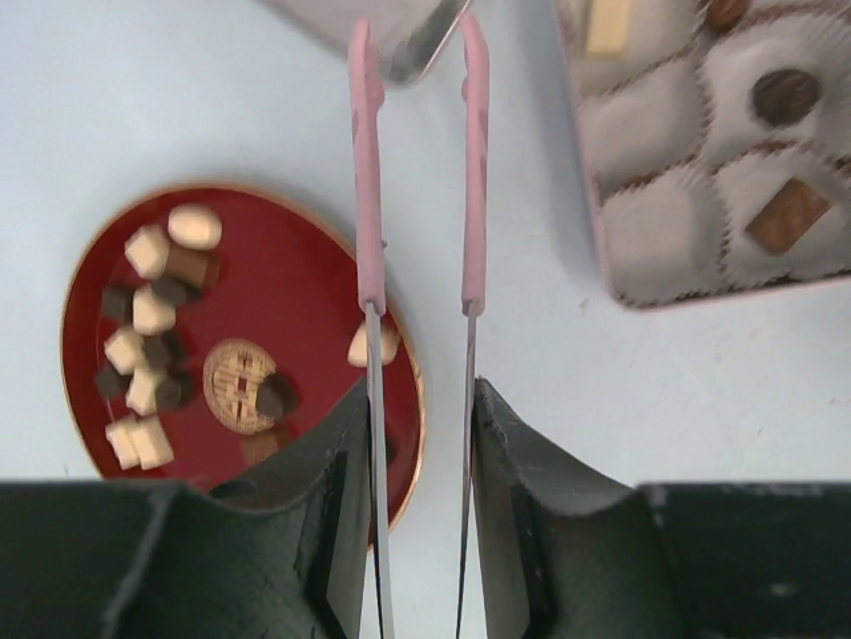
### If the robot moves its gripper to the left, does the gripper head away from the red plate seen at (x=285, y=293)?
no

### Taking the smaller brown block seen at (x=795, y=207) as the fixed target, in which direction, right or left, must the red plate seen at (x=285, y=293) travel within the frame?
right

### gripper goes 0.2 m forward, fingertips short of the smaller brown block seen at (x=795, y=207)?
no

